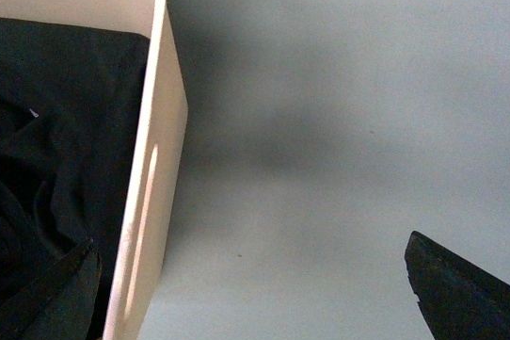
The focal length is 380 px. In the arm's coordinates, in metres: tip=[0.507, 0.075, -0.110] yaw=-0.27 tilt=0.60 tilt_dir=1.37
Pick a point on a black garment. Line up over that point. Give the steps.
Black garment: pixel (20, 172)
Going straight down, the gripper lands at: (231, 206)
Gap right in the image: about -0.164 m
Gap up in the image: about 0.025 m
Image right, in the arm's axes = (cos(yaw), sin(yaw)) = (cos(-0.27), sin(-0.27)) = (0.964, -0.267)
Image up, in the arm's axes = (-sin(yaw), cos(yaw)) = (0.267, 0.964)
Move = gap right * image right + gap up * image up = -0.164 * (0.964, -0.267) + 0.025 * (0.267, 0.964) = (-0.151, 0.068) m
Target = tip + move = (0.507, 0.075) + (-0.151, 0.068) = (0.356, 0.143) m
Length of the move = sqrt((-0.151)^2 + 0.068^2) = 0.166 m
Already lined up (within 0.02 m)? 0.166 >= 0.02, so no
